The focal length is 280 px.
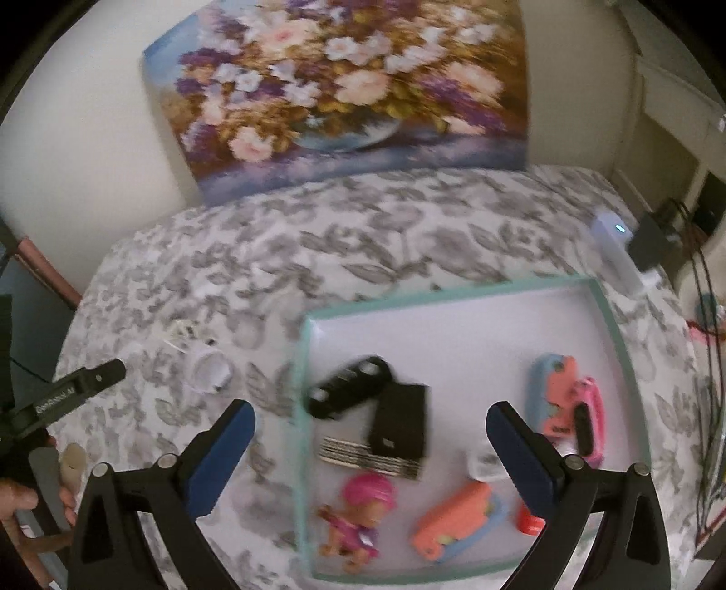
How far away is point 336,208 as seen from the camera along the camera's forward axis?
1.203 feet

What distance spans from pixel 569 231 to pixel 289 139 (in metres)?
0.429

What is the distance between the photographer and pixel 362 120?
0.333 m

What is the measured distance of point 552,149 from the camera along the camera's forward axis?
35.4 cm

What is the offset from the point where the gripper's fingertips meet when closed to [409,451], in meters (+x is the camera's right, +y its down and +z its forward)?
(0.027, 0.055, 0.047)

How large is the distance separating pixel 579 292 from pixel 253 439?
35.4 cm

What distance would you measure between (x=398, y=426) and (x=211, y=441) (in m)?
0.129

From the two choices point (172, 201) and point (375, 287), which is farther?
point (172, 201)

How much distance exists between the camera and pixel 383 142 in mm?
358

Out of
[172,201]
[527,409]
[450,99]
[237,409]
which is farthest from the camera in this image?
[172,201]

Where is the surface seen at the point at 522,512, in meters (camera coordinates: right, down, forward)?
(0.118, 0.146, 0.150)

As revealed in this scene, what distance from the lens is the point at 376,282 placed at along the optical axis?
0.289 m

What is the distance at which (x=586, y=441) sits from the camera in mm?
143

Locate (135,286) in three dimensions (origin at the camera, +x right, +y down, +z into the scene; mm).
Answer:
(-461, -67, 408)

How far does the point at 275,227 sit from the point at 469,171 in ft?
1.003

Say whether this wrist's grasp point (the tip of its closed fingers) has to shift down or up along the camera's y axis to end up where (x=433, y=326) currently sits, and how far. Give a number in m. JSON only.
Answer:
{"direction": "up", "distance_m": 0.030}

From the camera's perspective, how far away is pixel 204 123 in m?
0.327

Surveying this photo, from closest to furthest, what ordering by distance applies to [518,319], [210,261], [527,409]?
[527,409] → [518,319] → [210,261]

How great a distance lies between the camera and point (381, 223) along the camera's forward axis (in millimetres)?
334

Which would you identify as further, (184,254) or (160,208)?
(160,208)

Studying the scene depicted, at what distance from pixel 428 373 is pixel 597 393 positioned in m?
0.156

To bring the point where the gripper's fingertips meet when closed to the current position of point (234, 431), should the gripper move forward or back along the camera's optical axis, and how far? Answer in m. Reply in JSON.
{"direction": "back", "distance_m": 0.044}

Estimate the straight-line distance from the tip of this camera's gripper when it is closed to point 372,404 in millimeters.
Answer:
102

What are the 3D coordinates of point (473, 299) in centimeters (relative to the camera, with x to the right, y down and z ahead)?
(9.5, -1.8, 24.0)

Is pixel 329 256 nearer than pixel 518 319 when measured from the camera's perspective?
No

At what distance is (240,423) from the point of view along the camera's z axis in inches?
3.51

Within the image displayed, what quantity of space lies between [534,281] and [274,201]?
398 mm
